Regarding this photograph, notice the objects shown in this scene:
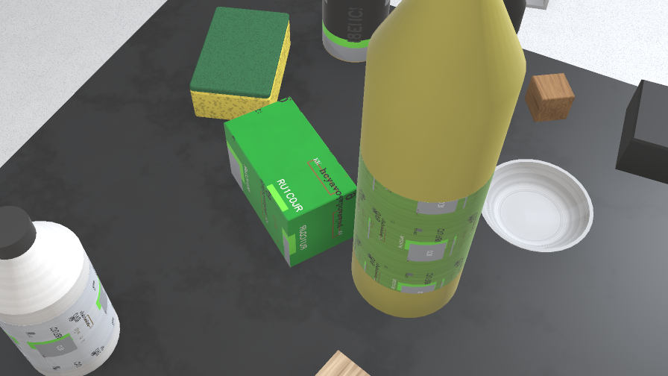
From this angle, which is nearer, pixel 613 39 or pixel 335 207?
pixel 335 207

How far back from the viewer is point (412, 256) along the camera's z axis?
48.1cm

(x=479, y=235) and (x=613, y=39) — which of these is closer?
(x=479, y=235)

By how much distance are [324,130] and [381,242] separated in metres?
0.209

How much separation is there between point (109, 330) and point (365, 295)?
0.634 ft

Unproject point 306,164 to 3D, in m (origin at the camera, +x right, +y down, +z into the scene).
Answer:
(-0.021, -0.018, 0.556)

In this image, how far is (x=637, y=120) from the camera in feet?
2.044

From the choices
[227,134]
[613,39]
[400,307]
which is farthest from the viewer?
[613,39]

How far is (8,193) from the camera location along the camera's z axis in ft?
2.029

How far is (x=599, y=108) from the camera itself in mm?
691

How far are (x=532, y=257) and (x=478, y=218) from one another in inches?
5.14

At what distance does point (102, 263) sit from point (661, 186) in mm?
489

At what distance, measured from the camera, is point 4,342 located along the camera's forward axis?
0.536 m

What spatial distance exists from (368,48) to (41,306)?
254 millimetres

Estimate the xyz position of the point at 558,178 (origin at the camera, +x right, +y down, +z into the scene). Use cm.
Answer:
(19.6, -0.8, 61.8)

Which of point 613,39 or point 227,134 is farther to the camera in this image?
point 613,39

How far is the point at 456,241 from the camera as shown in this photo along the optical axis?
0.476 m

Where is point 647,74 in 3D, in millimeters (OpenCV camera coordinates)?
(823, -299, 1866)

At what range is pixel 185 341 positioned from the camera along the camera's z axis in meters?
0.539

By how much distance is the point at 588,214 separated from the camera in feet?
1.937

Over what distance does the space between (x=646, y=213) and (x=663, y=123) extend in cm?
8.1

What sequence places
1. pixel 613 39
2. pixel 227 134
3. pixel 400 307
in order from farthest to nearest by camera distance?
pixel 613 39
pixel 227 134
pixel 400 307

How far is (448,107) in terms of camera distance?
366 mm
